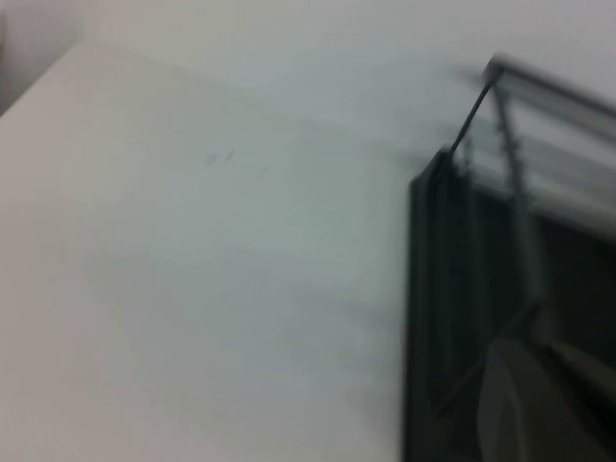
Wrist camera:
Give the 3D distance separating the spot at (482, 143) and the spot at (593, 146). Measure in mm.

100 mm

Is the gap between the camera and the spot at (68, 254) smaller than 290 mm?

no

Check if the spot at (397, 137) is closer to camera than the spot at (142, 254).

no

